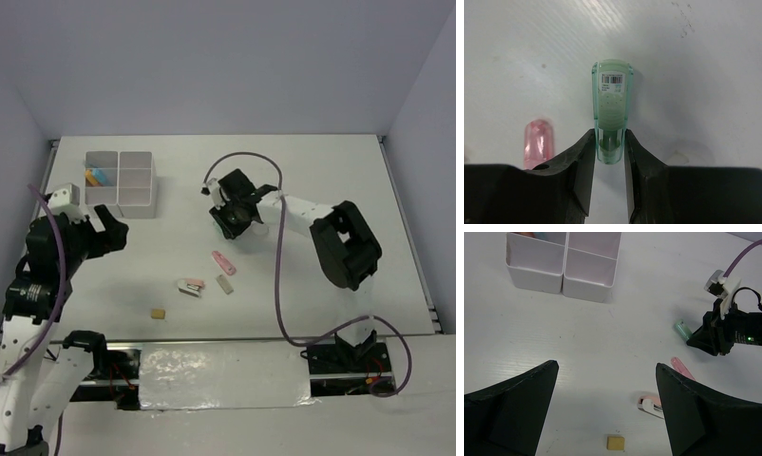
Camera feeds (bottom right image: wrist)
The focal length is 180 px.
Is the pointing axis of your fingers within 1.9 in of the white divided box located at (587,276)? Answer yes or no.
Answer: No.
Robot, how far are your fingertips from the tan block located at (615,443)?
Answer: Around 10.4 in.
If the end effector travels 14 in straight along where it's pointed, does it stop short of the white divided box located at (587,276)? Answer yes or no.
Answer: No.
